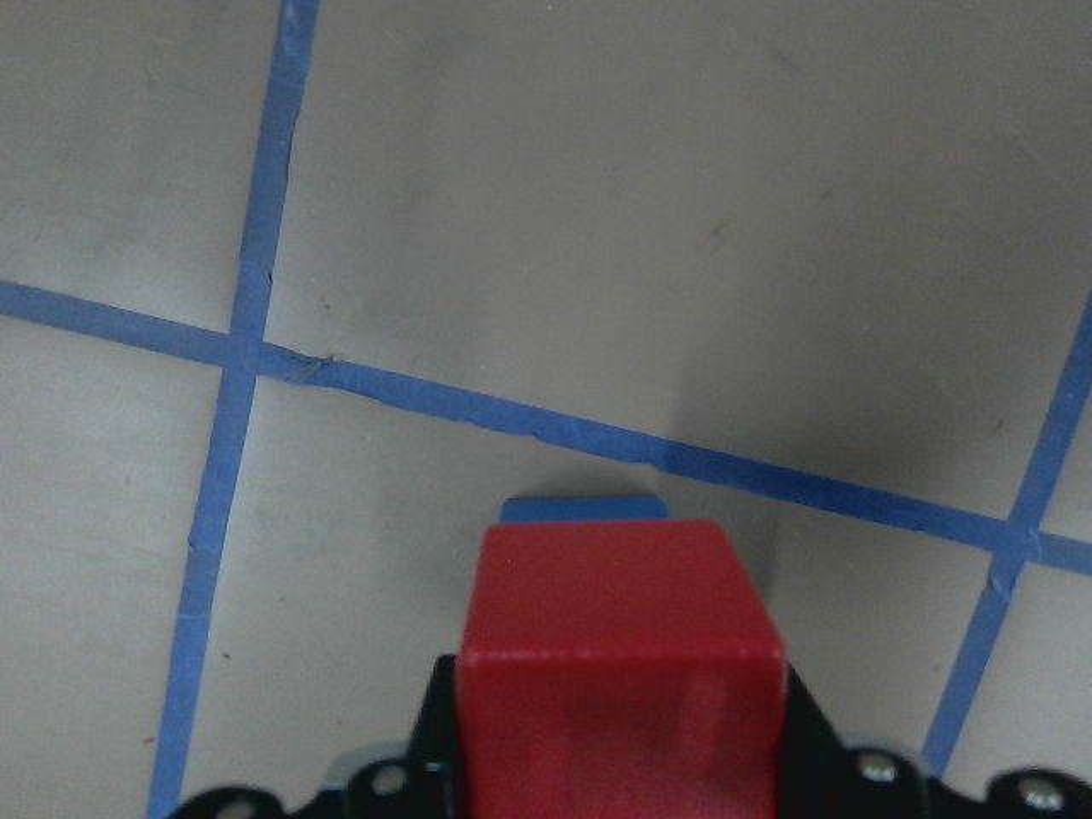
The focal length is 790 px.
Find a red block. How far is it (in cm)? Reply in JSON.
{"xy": [623, 678], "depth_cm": 12.6}
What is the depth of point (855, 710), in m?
0.25
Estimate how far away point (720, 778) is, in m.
0.13
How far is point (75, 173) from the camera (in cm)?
22.0
